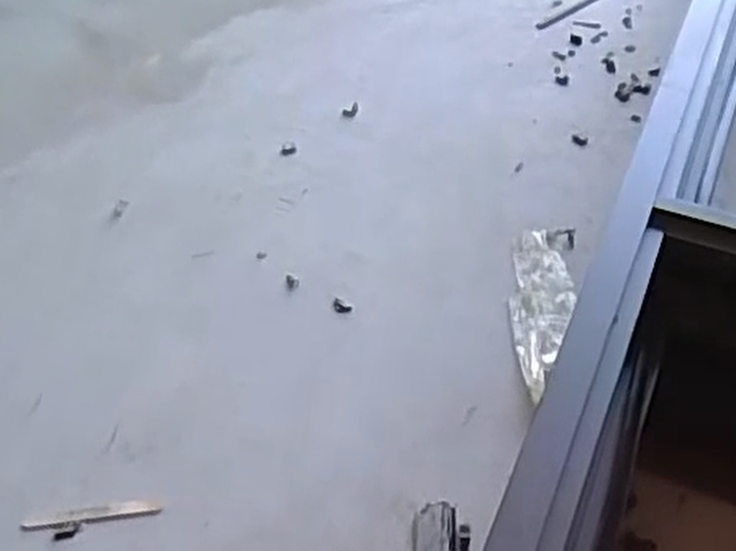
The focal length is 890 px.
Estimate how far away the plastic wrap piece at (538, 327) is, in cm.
84.5
